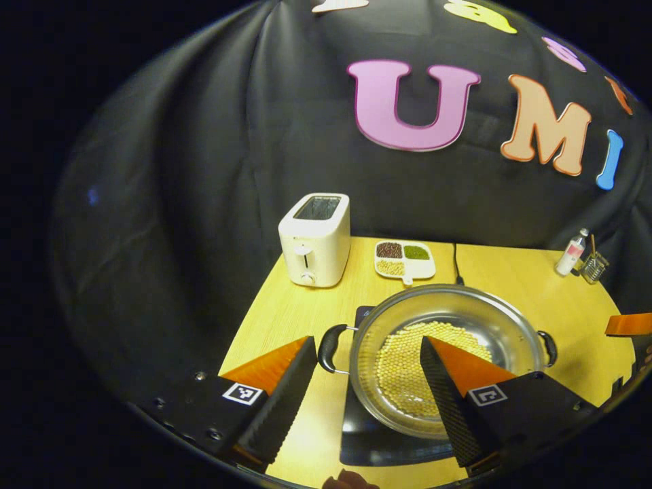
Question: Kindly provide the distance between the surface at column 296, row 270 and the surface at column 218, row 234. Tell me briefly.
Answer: About 28.7cm.

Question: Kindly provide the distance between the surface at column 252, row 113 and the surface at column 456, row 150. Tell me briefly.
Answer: About 56.6cm.

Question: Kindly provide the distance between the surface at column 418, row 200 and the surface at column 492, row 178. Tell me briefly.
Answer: About 23.3cm.

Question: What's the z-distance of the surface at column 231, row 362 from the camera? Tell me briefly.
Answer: Approximately 30.9cm.

